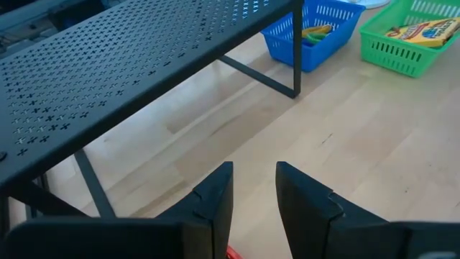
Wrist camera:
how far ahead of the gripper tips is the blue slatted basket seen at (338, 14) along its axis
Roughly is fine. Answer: about 383 mm
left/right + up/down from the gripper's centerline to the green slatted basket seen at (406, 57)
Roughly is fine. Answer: right: 240 mm and up: 42 mm
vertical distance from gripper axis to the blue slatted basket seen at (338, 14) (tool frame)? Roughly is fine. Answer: up: 115 mm
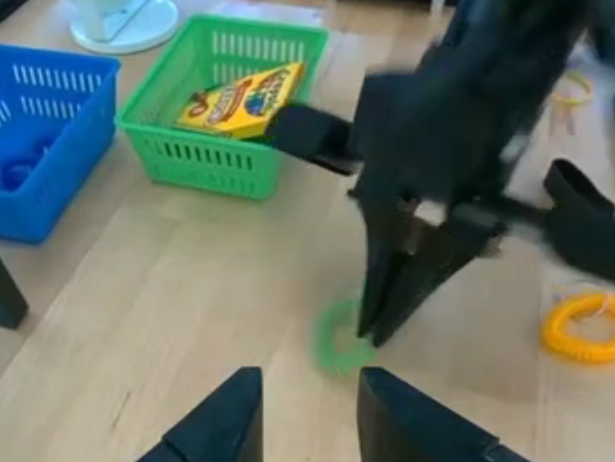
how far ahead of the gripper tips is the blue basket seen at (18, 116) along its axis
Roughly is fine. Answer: about 391 mm
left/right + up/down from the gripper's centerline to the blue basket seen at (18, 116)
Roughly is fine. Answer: left: 201 mm and up: 29 mm
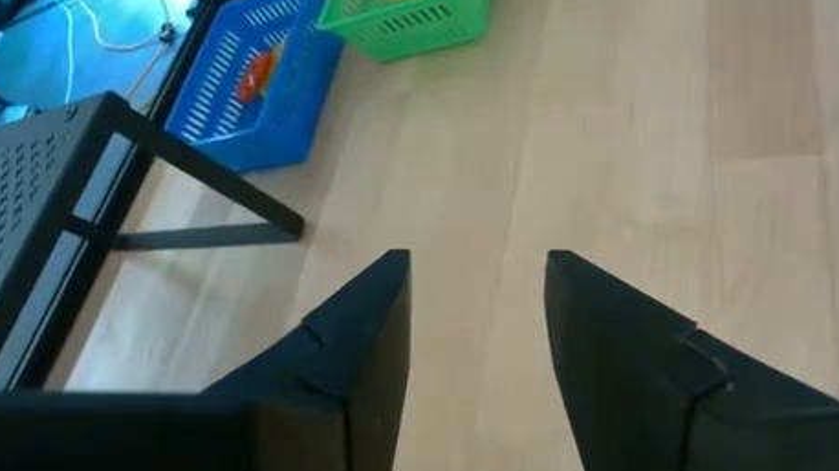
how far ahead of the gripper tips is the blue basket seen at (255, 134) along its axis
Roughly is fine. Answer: about 281 mm
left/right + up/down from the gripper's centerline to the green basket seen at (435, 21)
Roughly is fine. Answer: left: 2 mm and up: 17 mm
